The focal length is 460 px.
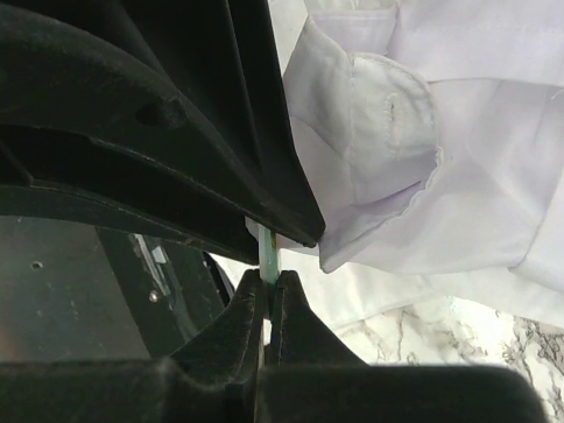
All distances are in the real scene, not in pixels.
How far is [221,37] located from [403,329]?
25.7cm

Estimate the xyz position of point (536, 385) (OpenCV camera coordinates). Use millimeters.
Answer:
(158, 108, 275)

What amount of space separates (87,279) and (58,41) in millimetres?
481

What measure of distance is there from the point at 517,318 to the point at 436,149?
0.638 feet

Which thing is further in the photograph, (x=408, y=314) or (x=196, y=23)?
(x=408, y=314)

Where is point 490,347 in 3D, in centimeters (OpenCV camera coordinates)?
(13.3, 8.7, 28.5)

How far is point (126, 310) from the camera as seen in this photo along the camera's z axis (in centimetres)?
47.0

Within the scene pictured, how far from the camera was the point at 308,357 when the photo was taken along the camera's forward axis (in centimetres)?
7.9

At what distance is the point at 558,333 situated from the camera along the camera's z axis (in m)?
0.26

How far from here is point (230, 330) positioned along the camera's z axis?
94 millimetres

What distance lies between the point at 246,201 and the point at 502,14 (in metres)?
0.16

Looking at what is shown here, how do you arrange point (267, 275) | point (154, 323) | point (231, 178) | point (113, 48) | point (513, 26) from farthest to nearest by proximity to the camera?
point (154, 323)
point (513, 26)
point (267, 275)
point (231, 178)
point (113, 48)

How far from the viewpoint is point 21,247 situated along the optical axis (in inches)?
21.66

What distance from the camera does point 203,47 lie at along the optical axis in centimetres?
11.3

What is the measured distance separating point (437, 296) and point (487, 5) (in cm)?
17.4

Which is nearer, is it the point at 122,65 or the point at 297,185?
the point at 122,65

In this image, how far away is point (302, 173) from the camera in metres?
0.14

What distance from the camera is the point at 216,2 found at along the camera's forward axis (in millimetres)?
108

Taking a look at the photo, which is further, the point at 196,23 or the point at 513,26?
the point at 513,26

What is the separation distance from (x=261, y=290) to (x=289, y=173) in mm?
35

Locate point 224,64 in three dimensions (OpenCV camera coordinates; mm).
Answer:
(-14, -36, 114)

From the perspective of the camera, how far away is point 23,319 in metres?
0.59

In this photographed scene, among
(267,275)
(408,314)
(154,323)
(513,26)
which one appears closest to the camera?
(267,275)
